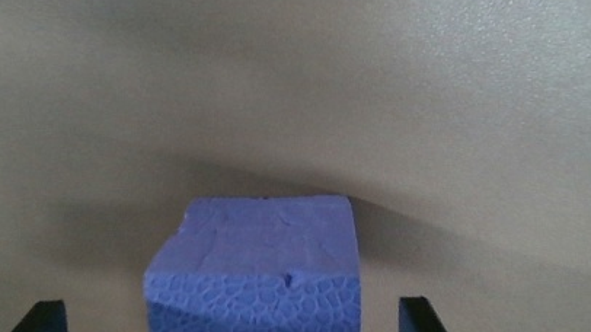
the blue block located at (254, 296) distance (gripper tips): 26 millimeters
